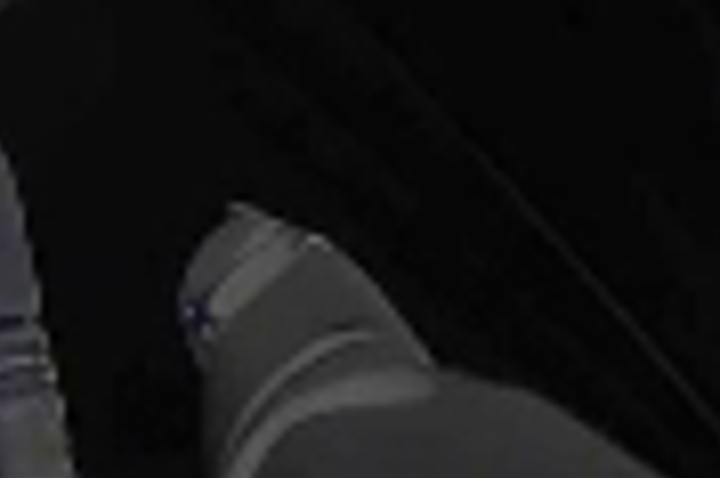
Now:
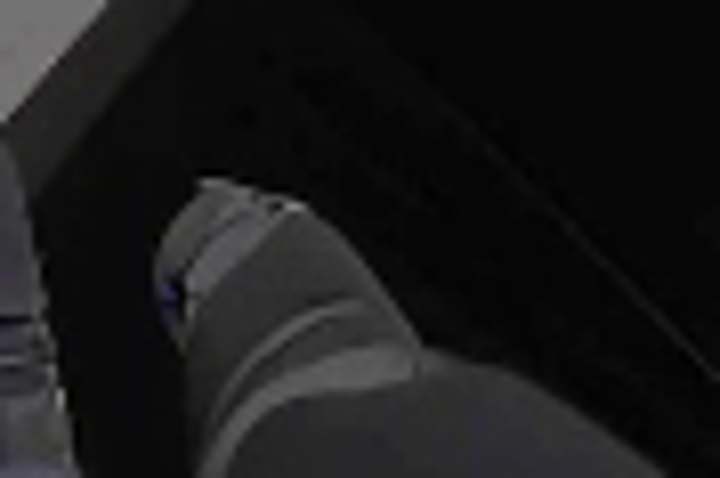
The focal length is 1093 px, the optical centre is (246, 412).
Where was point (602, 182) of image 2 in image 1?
[522, 120]
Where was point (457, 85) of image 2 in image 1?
[376, 11]
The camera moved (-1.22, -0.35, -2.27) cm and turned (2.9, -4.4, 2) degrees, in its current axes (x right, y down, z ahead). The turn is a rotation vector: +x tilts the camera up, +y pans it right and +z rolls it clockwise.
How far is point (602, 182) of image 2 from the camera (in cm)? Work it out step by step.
Match in image 1: (522, 120)
Lens distortion: too large to triangulate
Depth by eye ~ 89.4 cm
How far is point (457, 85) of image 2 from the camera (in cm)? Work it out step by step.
Match in image 1: (376, 11)
Lens distortion: too large to triangulate
Depth by eye ~ 87.1 cm
